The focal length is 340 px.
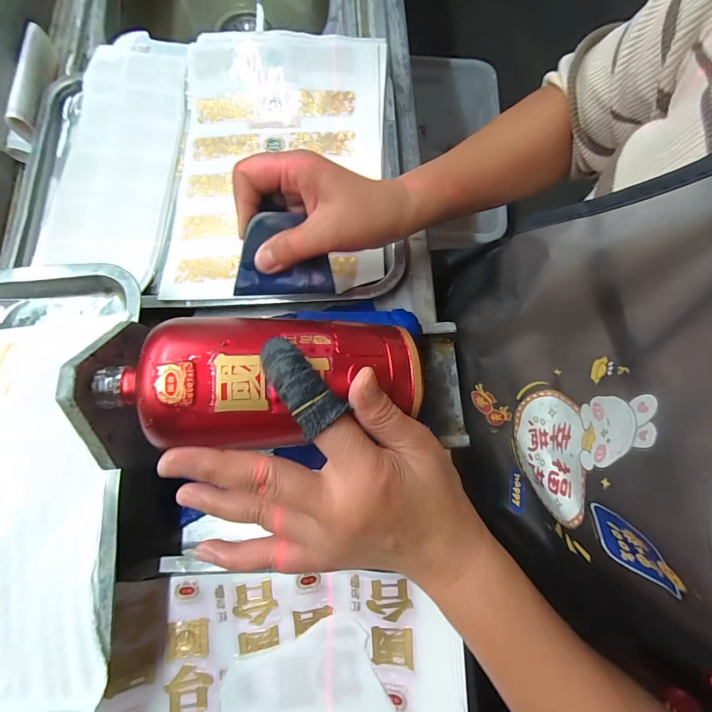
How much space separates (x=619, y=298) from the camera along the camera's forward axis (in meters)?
0.17

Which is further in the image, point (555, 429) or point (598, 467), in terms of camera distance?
point (555, 429)

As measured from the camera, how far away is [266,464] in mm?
169

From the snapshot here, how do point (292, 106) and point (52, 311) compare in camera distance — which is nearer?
point (52, 311)

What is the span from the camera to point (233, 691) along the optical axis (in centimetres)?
25.5

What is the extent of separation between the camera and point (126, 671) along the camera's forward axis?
0.25 m

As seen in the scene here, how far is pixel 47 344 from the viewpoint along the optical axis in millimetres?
277

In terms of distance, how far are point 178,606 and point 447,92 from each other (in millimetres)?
1298

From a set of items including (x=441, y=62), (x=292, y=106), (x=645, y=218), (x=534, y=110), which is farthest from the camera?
(x=441, y=62)

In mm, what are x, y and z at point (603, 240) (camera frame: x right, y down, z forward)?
(122, -57, 168)

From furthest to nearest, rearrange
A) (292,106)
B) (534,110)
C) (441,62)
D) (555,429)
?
(441,62) → (292,106) → (534,110) → (555,429)

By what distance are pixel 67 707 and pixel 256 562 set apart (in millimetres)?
158

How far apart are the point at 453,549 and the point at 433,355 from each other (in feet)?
0.51

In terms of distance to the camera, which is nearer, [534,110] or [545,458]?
[545,458]

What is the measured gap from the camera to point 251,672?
0.843ft

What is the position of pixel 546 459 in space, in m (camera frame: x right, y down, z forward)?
(0.131, 0.071, 0.234)

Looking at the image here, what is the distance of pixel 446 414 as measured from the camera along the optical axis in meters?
0.29

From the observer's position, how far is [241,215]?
23.5 centimetres

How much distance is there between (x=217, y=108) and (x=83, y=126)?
0.15 meters

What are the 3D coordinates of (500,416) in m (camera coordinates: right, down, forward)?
(0.115, 0.049, 0.272)

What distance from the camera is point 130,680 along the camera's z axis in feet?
0.81

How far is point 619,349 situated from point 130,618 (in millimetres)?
376

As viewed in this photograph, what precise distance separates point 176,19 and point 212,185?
0.70m
